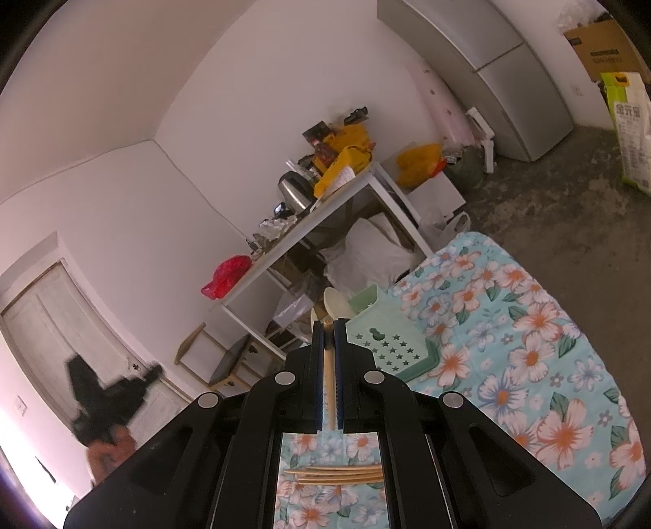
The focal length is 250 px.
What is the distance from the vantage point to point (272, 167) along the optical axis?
2.17 m

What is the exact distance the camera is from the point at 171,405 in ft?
4.59

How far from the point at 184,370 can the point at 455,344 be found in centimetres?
174.9

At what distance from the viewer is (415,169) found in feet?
5.73

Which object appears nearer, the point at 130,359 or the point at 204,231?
the point at 130,359

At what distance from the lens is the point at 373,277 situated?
5.154 ft

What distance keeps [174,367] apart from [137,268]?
0.82m

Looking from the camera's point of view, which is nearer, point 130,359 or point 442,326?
point 442,326

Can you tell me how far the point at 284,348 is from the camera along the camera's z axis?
6.688 feet

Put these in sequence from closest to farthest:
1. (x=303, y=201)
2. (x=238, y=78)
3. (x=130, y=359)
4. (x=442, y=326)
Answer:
(x=442, y=326) < (x=303, y=201) < (x=130, y=359) < (x=238, y=78)

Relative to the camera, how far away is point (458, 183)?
1575mm

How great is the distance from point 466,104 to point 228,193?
2.39m

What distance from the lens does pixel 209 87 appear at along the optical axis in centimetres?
186.6

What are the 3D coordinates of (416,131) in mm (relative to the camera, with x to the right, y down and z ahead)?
(752, -1116, 1787)

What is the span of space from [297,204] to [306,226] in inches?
8.07

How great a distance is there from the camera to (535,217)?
3.075 feet

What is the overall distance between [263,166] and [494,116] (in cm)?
201.0

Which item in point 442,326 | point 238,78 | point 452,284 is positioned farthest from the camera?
point 238,78

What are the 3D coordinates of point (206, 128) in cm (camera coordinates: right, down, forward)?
(-124.2, -140.3, 210.6)

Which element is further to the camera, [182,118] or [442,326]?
[182,118]

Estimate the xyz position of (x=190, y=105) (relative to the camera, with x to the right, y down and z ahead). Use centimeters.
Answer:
(-146.1, -170.5, 199.3)

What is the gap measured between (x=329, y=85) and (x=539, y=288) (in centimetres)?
213.2

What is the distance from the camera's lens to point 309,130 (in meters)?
1.64
